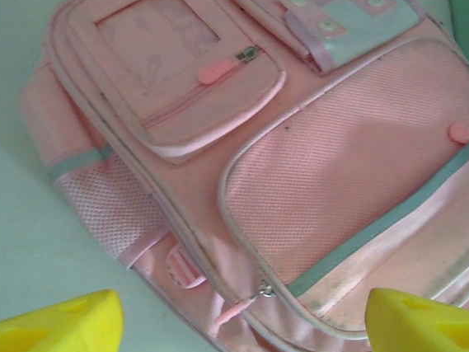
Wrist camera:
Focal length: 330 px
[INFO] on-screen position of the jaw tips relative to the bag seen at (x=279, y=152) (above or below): below
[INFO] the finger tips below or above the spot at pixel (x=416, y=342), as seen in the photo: above
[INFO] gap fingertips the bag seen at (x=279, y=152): 0.13 meters
